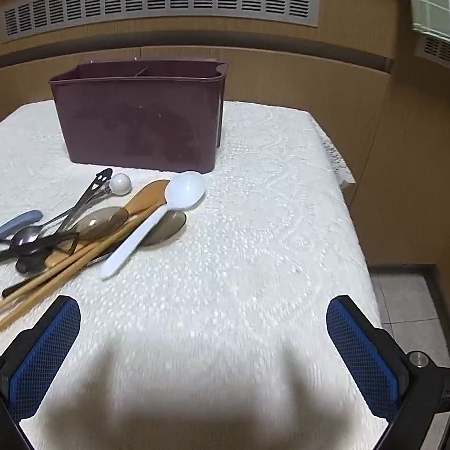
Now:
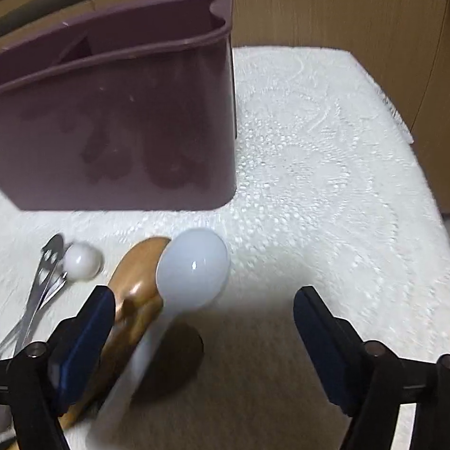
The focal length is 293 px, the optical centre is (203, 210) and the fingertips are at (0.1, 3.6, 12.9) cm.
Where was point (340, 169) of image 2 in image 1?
[278, 167]
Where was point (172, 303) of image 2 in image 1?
[171, 203]
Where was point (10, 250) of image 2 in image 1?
[64, 181]
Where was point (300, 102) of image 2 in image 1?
[262, 135]
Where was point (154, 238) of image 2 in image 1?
[163, 180]
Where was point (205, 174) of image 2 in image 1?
[197, 154]
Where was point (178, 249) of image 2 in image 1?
[179, 180]
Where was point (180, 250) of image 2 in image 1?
[179, 181]
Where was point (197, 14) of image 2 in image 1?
[209, 70]
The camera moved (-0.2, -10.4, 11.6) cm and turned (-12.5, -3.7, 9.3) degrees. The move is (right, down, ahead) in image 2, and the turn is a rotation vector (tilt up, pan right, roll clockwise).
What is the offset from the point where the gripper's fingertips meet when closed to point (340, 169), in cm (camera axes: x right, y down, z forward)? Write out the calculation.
Same point in image 1: (278, 167)
Lens distortion: large, but it has little effect on this depth
Corrected for the turn = (278, 167) rotated by (12.5, 3.7, -9.3) degrees = (290, 83)
Parallax in y = 83 - 169 = -86 px
Pixels from centre = 83 - 210 = -127 px
Depth = (focal length · move down - pixels from centre · move ahead) / parallax = (293 · (-10.4) - (-127) · 11.6) / (-86) = (-3047.2 - (-1473.2)) / (-86) = -1574 / (-86) = 18.3 cm
Right of the camera ≈ 9.3 cm
Down from the camera ≈ -2.9 cm
From the fingertips = (right, down, depth) - fingertips = (9.3, -2.9, 18.3) - (0.1, 3.6, 12.9) = (9.2, -6.5, 5.4) cm
If I closed now, would that point be between the fingertips? no
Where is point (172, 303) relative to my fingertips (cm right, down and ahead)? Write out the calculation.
Same point in image 1: (171, 203)
Lens distortion: small
Corrected for the turn = (171, 203) rotated by (12.5, 3.7, -9.3) degrees = (183, 142)
Parallax in y = 142 - 303 = -161 px
Pixels from centre = 142 - 210 = -68 px
Depth = (focal length · move down - pixels from centre · move ahead) / parallax = (293 · (-10.4) - (-68) · 11.6) / (-161) = (-3047.2 - (-788.8)) / (-161) = -2258.4 / (-161) = 14.0 cm
Right of the camera ≈ -1.5 cm
Down from the camera ≈ 4.6 cm
From the fingertips = (right, down, depth) - fingertips = (-1.5, 4.6, 14.0) - (0.1, 3.6, 12.9) = (-1.6, 1.0, 1.1) cm
If I closed now, would that point be between the fingertips? maybe
